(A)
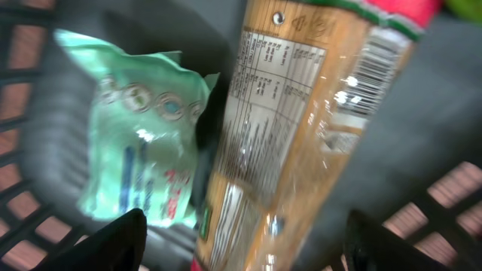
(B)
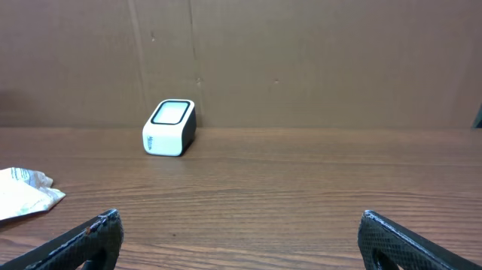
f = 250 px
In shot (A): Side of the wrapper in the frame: right.
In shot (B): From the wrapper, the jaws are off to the right as seen in the photo.
